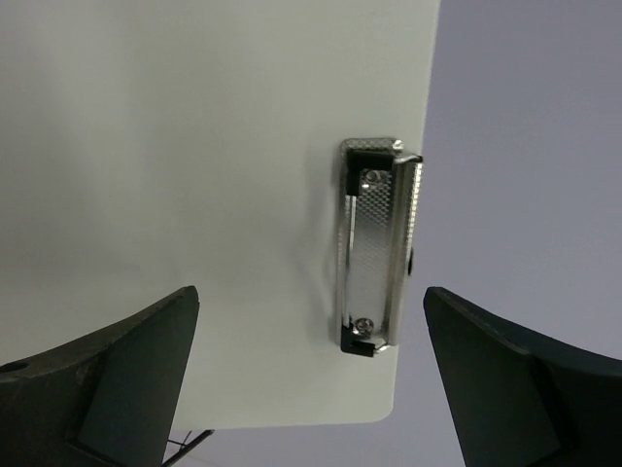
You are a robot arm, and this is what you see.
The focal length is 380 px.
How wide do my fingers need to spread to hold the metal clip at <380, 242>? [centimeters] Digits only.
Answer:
3.1
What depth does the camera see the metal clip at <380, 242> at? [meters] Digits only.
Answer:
0.152
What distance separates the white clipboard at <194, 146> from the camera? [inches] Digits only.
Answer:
5.1
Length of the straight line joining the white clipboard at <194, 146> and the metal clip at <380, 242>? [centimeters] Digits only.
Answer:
7.8
